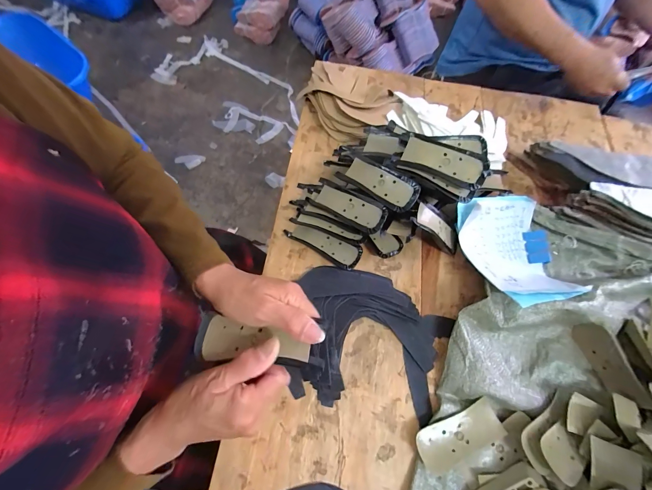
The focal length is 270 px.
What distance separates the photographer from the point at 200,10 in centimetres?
159.8

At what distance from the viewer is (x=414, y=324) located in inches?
15.06

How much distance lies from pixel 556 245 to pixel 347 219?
0.35 metres

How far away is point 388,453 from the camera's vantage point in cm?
32.9

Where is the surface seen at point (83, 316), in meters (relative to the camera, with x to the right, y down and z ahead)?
(-0.148, 0.044, 0.167)

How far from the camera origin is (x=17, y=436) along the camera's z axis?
5.33 inches

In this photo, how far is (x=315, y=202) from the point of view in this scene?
1.340ft

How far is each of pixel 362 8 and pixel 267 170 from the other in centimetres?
93.2

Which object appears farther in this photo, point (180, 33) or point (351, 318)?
point (180, 33)

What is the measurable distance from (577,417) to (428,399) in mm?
168

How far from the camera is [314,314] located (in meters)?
0.26

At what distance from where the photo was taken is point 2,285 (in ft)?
0.46

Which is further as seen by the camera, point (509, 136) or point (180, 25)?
point (180, 25)

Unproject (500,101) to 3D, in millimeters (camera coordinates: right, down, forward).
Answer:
(366, -301, 577)

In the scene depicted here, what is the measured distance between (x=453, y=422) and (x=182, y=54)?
2056mm

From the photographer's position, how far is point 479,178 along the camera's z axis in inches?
13.85

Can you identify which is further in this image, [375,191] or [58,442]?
[375,191]

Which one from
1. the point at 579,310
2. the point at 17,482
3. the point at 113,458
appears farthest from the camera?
the point at 579,310

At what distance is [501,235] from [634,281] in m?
0.18

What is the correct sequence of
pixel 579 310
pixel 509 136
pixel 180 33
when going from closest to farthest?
pixel 579 310
pixel 509 136
pixel 180 33

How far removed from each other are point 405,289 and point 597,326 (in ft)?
0.83

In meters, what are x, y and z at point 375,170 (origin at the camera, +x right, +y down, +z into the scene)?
(0.068, -0.104, 0.381)

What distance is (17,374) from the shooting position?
5.76 inches
